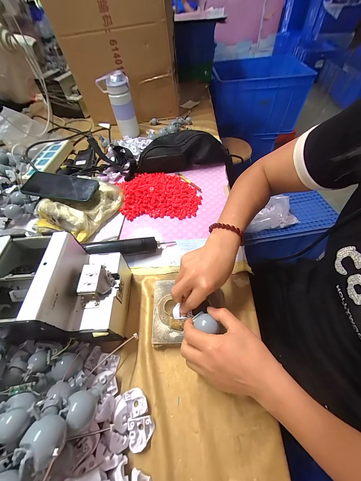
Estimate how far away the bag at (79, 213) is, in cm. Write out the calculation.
Opposite edges: (34, 225), (124, 198)
Actual span parallel to the image plane ≈ 22.7 cm
Span in pixels = √((124 − 34)² + (225 − 198)²) = 94 px
Focal length ≈ 190 px
Distance from the camera = focal length × actual span ÷ span in pixels = 190 × 22.7 ÷ 94 = 45.9 cm
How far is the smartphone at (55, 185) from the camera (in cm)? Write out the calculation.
Opposite edges: (25, 183), (95, 192)
Actual span parallel to the image plane ≈ 17.3 cm
Span in pixels = √((95 − 25)² + (192 − 183)²) = 71 px
Distance from the camera = focal length × actual span ÷ span in pixels = 190 × 17.3 ÷ 71 = 46.3 cm
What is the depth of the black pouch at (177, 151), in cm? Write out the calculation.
Opposite edges: (137, 166), (224, 148)
Actual span parallel to the image plane ≈ 26.7 cm
Span in pixels = √((224 − 137)² + (166 − 148)²) = 89 px
Distance from the camera = focal length × actual span ÷ span in pixels = 190 × 26.7 ÷ 89 = 57.0 cm
